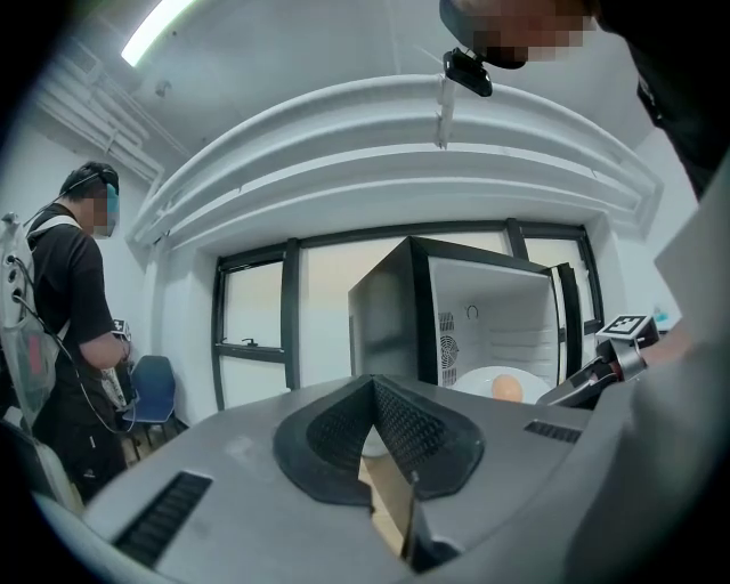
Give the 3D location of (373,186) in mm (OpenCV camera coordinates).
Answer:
(36, -620, 928)

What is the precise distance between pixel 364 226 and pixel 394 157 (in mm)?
481

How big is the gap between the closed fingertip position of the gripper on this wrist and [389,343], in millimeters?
108

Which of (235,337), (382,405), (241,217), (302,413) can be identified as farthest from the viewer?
(235,337)

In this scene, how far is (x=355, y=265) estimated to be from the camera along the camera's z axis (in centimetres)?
119.5

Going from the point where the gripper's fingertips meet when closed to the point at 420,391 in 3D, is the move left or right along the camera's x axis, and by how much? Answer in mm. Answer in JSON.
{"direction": "right", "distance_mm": 20}

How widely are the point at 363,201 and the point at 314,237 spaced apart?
507mm

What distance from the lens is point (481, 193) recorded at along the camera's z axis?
81.0 cm

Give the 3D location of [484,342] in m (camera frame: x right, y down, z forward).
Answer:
(0.342, 0.152, 0.439)

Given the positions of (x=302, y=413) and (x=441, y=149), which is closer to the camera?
(x=302, y=413)

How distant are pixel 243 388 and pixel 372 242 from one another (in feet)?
5.26

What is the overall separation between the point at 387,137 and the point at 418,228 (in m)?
0.61

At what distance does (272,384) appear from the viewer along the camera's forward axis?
1.13 metres

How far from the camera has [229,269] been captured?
1.37 meters

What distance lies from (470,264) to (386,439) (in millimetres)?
200

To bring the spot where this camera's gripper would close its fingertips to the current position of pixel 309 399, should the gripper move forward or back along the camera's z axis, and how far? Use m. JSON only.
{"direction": "back", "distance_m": 0.033}

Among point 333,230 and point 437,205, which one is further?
point 333,230

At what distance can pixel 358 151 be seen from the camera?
0.75 metres

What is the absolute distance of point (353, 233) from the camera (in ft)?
3.94

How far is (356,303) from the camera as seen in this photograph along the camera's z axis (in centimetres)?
39.5

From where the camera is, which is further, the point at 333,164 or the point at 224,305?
the point at 224,305

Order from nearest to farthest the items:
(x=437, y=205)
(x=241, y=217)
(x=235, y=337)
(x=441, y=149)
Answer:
(x=441, y=149)
(x=437, y=205)
(x=241, y=217)
(x=235, y=337)

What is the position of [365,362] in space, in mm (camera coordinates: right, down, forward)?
(-4, 139, 321)

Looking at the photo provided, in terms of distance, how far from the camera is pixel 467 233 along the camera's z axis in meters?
1.11

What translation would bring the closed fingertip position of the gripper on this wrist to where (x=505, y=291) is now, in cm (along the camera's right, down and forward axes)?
(32.3, -5.2, 23.9)

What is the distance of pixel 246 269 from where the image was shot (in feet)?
4.40

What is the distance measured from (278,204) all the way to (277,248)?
367mm
